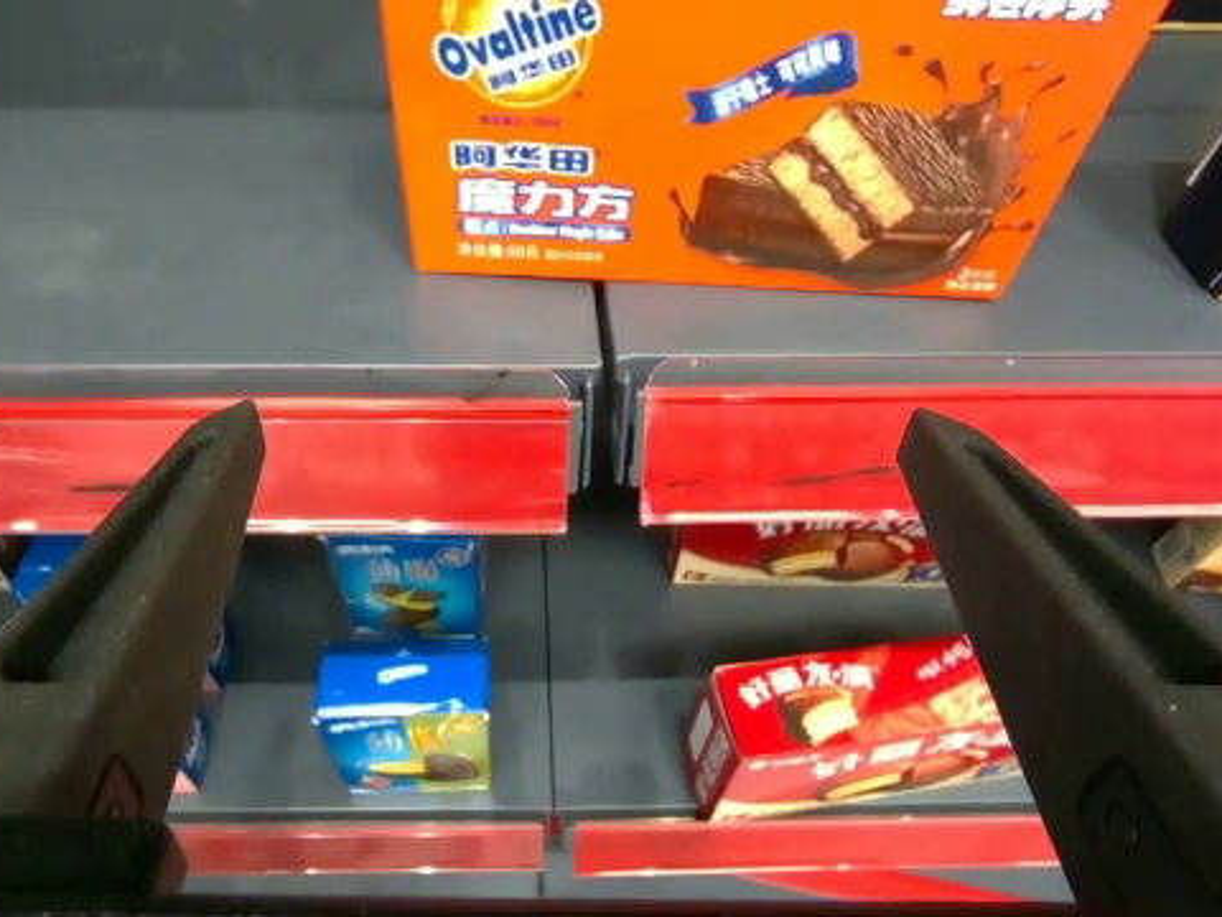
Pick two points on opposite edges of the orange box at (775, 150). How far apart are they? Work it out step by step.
Physical size ≈ 17.1 cm
Opposite edges: (398, 150), (1085, 150)
Size in the image = 1085 - 398 = 687 px
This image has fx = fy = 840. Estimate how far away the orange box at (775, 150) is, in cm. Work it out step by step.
Distance = focal length * physical size / size in the image = 840 * 17.1 / 687 = 20.9 cm
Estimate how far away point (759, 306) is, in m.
0.240
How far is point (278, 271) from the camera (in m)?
0.254
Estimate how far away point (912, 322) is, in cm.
23.7
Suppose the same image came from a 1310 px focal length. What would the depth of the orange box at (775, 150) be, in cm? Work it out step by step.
Distance = focal length * physical size / size in the image = 1310 * 17.1 / 687 = 32.6 cm
